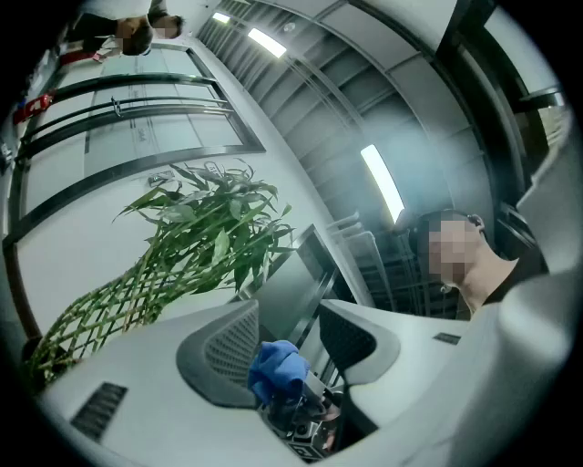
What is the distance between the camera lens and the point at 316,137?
2.101 meters

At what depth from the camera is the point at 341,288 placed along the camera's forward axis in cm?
205.4

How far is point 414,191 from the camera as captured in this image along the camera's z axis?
168.5cm

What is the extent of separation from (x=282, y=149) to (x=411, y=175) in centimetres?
216.2

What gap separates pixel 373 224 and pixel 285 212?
80.34 inches

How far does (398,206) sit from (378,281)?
1.757 metres

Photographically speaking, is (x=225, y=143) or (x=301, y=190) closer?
(x=225, y=143)

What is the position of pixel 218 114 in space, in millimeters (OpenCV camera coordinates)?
(-1105, -1758, 1526)

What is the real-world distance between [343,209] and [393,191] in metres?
0.985

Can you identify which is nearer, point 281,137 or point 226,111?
point 226,111

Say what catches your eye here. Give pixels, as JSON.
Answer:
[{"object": "distant cloth", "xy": [276, 370]}, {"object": "plant", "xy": [197, 238]}]

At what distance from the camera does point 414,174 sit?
1583 millimetres

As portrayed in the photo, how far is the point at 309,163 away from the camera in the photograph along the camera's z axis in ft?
7.902

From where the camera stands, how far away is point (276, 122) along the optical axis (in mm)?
2305

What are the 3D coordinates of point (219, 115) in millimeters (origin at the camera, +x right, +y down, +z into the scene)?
(-1098, -1755, 1546)

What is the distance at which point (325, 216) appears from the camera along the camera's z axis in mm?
2411

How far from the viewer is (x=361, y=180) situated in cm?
207.4

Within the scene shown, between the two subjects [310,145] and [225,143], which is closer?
[225,143]
